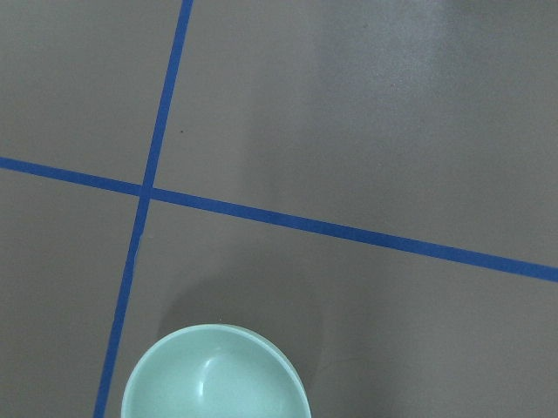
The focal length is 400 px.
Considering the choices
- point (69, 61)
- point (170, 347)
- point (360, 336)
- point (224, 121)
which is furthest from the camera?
point (69, 61)

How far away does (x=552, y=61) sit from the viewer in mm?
296

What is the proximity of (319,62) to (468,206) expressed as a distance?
16.3 cm

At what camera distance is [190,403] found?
0.32 m

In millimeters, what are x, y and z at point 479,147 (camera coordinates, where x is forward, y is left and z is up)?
(302, -150, 45)

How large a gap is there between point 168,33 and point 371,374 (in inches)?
12.99

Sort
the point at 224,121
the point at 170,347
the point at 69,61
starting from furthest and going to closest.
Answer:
1. the point at 69,61
2. the point at 224,121
3. the point at 170,347

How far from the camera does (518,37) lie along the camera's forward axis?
0.988ft

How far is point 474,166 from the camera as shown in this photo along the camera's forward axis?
302 mm

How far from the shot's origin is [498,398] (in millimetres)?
292

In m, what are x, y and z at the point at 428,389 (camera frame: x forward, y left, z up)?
(0.301, -0.112, -0.137)

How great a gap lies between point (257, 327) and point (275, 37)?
0.24 meters

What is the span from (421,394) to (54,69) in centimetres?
41.9

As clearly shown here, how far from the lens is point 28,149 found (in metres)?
0.37

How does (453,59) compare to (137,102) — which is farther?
(137,102)

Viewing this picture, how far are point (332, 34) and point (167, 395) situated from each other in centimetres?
31.3

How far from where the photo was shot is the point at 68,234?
359 mm

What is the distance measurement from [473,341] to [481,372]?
0.02 m

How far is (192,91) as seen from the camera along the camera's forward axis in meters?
0.34

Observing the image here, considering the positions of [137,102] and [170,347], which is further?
[137,102]

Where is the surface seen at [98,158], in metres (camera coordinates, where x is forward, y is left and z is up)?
(0.357, 0.160, 0.043)

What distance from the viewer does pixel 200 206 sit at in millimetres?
339
